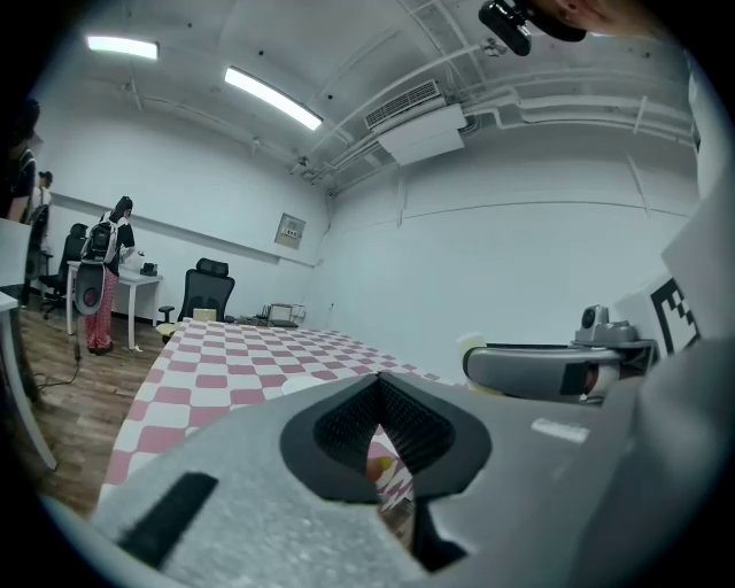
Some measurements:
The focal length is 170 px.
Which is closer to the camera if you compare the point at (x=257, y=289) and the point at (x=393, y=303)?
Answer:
The point at (x=393, y=303)
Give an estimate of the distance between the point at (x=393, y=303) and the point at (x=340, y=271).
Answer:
1.12 m
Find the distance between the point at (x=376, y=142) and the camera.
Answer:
1.94 m
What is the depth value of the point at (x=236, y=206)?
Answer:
2.10 m
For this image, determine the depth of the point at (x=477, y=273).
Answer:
1.41 m
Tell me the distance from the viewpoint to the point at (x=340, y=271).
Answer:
2.67 m
